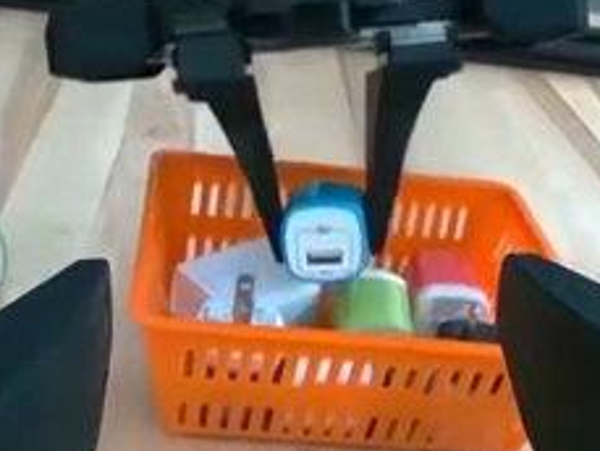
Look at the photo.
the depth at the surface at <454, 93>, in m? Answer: 0.608
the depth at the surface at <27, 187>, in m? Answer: 0.414
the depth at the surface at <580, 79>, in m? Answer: 0.676
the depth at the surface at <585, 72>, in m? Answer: 0.686
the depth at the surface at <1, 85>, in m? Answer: 0.508
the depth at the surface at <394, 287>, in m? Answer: 0.328
